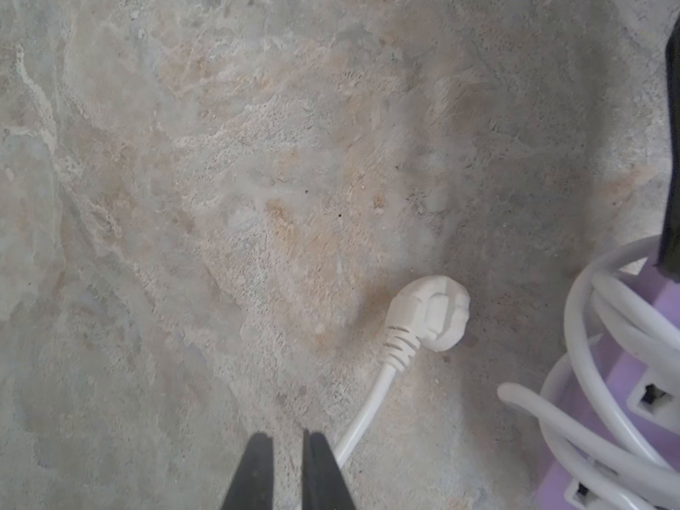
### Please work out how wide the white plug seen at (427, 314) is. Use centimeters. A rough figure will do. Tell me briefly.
Around 5 centimetres across.

